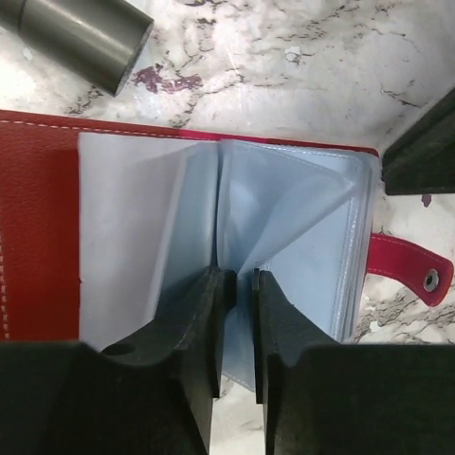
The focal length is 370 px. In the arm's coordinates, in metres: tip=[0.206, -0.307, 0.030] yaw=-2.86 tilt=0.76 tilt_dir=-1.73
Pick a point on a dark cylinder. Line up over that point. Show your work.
Dark cylinder: pixel (96, 37)
Spot straight below the gripper: (239, 279)
Gap right in the picture ≈ -0.047 m
Gap up in the picture ≈ 0.082 m
Picture right, in the arm's axes = (cos(yaw), sin(yaw)) = (cos(-2.86), sin(-2.86)) = (-0.961, -0.278)
Picture up, in the arm's axes = (-sin(yaw), cos(yaw)) = (0.278, -0.961)
Move = gap right × picture right + gap up × picture up = -0.047 × (-0.961, -0.278) + 0.082 × (0.278, -0.961) = (0.068, -0.066) m
Target = tip + move = (0.206, -0.307) + (0.068, -0.066) = (0.274, -0.373) m
Length of the move = √(0.068² + (-0.066)²) = 0.095 m
Lined up to begin with (within 0.02 m)? 0.095 ≥ 0.02, so no
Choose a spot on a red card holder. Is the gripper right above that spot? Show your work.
Red card holder: pixel (28, 151)
Spot straight below the gripper: (239, 279)
Gap right in the picture ≈ -0.071 m
Gap up in the picture ≈ 0.051 m
Picture right, in the arm's axes = (cos(yaw), sin(yaw)) = (cos(-2.86), sin(-2.86)) = (-0.961, -0.278)
Picture up, in the arm's axes = (-sin(yaw), cos(yaw)) = (0.278, -0.961)
Move = gap right × picture right + gap up × picture up = -0.071 × (-0.961, -0.278) + 0.051 × (0.278, -0.961) = (0.082, -0.029) m
Target = tip + move = (0.206, -0.307) + (0.082, -0.029) = (0.288, -0.336) m
Length of the move = √(0.082² + (-0.029)²) = 0.087 m
Lined up (within 0.02 m)? 0.087 ≥ 0.02, so no
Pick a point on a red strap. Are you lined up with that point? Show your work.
Red strap: pixel (399, 260)
Spot straight below the gripper: (239, 279)
Gap right in the picture ≈ 0.083 m
Gap up in the picture ≈ -0.001 m
Picture right, in the arm's axes = (cos(yaw), sin(yaw)) = (cos(-2.86), sin(-2.86)) = (-0.961, -0.278)
Picture up, in the arm's axes = (-sin(yaw), cos(yaw)) = (0.278, -0.961)
Move = gap right × picture right + gap up × picture up = 0.083 × (-0.961, -0.278) + (-0.001) × (0.278, -0.961) = (-0.080, -0.022) m
Target = tip + move = (0.206, -0.307) + (-0.080, -0.022) = (0.126, -0.329) m
Length of the move = √((-0.080)² + (-0.022)²) = 0.083 m
Lined up (within 0.02 m)? 0.083 ≥ 0.02, so no
